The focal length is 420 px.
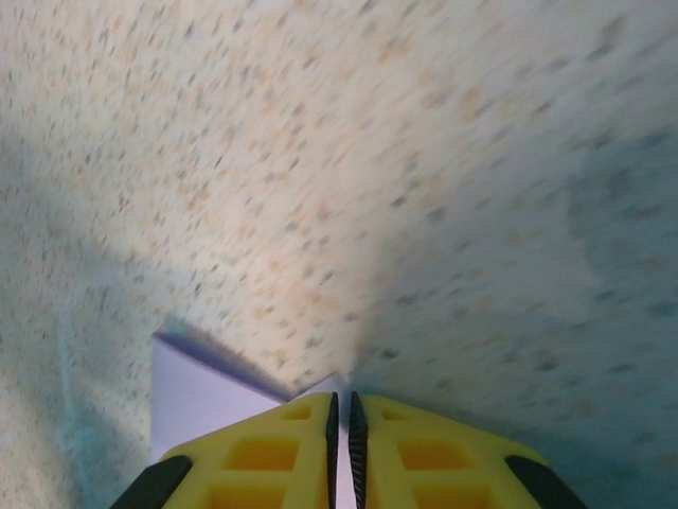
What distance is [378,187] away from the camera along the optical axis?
0.087 metres

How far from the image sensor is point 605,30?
62 mm

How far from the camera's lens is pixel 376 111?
85 mm

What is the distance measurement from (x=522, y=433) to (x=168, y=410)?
114 millimetres

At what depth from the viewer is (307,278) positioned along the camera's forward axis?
100 millimetres

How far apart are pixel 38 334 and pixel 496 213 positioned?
22.1 centimetres

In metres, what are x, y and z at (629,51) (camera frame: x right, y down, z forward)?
(0.043, -0.031, 0.061)

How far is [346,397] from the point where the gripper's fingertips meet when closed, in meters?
0.004

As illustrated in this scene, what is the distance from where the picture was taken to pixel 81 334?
6.84 inches

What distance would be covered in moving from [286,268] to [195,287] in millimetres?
38

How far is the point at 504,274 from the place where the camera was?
0.074m

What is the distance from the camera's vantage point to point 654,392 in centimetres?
6.3

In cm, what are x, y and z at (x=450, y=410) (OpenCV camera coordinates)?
(2.2, 3.0, 8.2)

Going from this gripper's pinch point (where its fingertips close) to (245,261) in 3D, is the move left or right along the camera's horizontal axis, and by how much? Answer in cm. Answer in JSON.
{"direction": "left", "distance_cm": 2.7}

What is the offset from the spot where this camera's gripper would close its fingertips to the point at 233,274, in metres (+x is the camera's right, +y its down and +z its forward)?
(-0.031, -0.030, 0.022)

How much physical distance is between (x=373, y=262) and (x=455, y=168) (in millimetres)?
26

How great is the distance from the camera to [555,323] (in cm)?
7.0

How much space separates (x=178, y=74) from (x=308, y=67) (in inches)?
1.95

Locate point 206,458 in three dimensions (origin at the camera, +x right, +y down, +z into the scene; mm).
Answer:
(-20, 30, 63)

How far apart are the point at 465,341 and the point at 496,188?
0.096 feet

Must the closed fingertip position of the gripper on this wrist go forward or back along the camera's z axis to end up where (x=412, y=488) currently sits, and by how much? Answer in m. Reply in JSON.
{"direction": "back", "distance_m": 0.037}

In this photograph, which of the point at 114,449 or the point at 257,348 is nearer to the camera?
the point at 257,348

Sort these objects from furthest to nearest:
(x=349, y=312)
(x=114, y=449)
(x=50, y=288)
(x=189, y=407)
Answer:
1. (x=50, y=288)
2. (x=114, y=449)
3. (x=189, y=407)
4. (x=349, y=312)

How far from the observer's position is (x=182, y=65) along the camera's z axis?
11.9cm

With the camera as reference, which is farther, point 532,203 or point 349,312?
point 349,312

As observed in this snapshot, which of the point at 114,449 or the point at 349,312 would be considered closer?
the point at 349,312

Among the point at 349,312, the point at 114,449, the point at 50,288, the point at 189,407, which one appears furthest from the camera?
the point at 50,288
